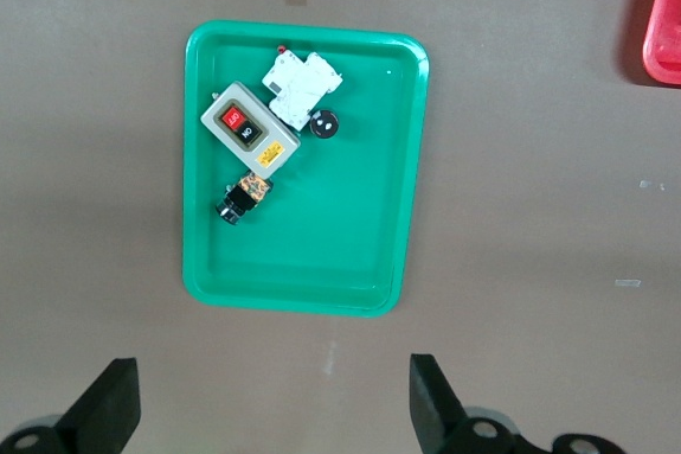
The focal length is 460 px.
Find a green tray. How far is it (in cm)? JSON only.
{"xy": [321, 248], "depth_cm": 57.2}
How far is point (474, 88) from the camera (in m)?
0.52
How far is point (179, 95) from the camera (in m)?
0.53
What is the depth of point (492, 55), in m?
0.51
